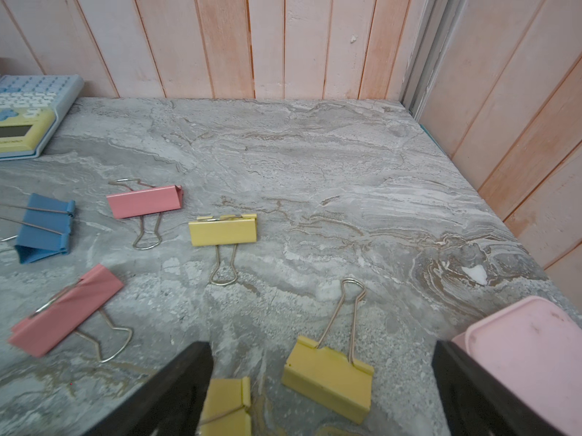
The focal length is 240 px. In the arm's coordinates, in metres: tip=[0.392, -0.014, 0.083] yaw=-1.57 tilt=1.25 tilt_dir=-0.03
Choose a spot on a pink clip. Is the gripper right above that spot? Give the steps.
Pink clip: at (55, 320)
Going straight down, the gripper lands at: (316, 392)
Gap right in the image ≈ -0.156 m
Gap up in the image ≈ 0.029 m
Image right, in the arm's axes = (cos(yaw), sin(yaw)) = (cos(-1.57), sin(-1.57)) = (0.001, -1.000)
Image up, in the arm's axes = (-sin(yaw), cos(yaw)) = (1.000, 0.001)
Move = gap right × image right + gap up × image up = -0.156 × (0.001, -1.000) + 0.029 × (1.000, 0.001) = (0.029, 0.156) m
Goal = tip + move = (0.392, -0.014) + (0.029, 0.156) = (0.421, 0.142) m
Length of the move = √(0.029² + 0.156²) = 0.159 m
Lined up (within 0.02 m)? 0.159 ≥ 0.02, so no
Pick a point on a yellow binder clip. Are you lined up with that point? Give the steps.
Yellow binder clip: at (329, 377)
Going straight down, the gripper lands at: (316, 392)
Gap right in the image ≈ 0.008 m
Gap up in the image ≈ 0.007 m
Image right, in the arm's axes = (cos(yaw), sin(yaw)) = (cos(-1.57), sin(-1.57)) = (0.001, -1.000)
Image up, in the arm's axes = (-sin(yaw), cos(yaw)) = (1.000, 0.001)
Move = gap right × image right + gap up × image up = 0.008 × (0.001, -1.000) + 0.007 × (1.000, 0.001) = (0.007, -0.008) m
Goal = tip + move = (0.392, -0.014) + (0.007, -0.008) = (0.399, -0.022) m
Length of the move = √(0.007² + (-0.008)²) = 0.011 m
Lined up (within 0.02 m)? 0.011 < 0.02, so yes
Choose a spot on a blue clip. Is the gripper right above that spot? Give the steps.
Blue clip: at (38, 242)
Going straight down, the gripper lands at: (316, 392)
Gap right in the image ≈ -0.204 m
Gap up in the image ≈ 0.079 m
Image right, in the arm's axes = (cos(yaw), sin(yaw)) = (cos(-1.57), sin(-1.57)) = (0.001, -1.000)
Image up, in the arm's axes = (-sin(yaw), cos(yaw)) = (1.000, 0.001)
Move = gap right × image right + gap up × image up = -0.204 × (0.001, -1.000) + 0.079 × (1.000, 0.001) = (0.079, 0.204) m
Goal = tip + move = (0.392, -0.014) + (0.079, 0.204) = (0.471, 0.190) m
Length of the move = √(0.079² + 0.204²) = 0.219 m
Lined up (within 0.02 m)? 0.219 ≥ 0.02, so no
